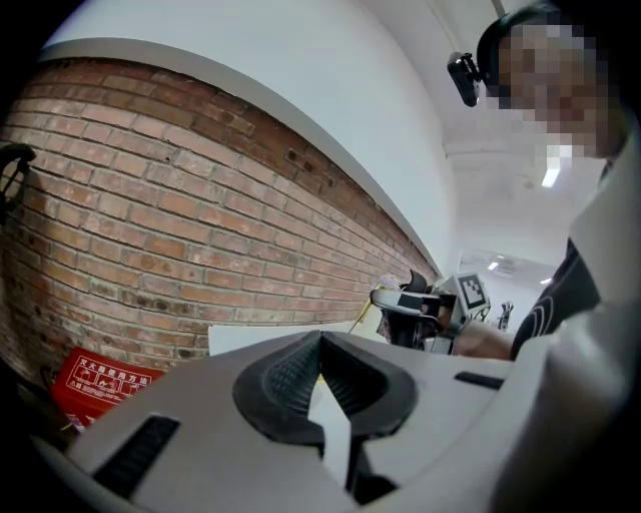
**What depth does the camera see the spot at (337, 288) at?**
Maybe 29.7 inches.

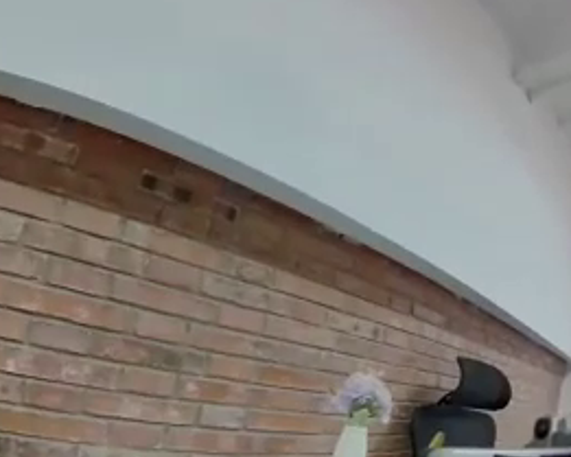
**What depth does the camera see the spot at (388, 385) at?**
Maybe 37.6 inches.

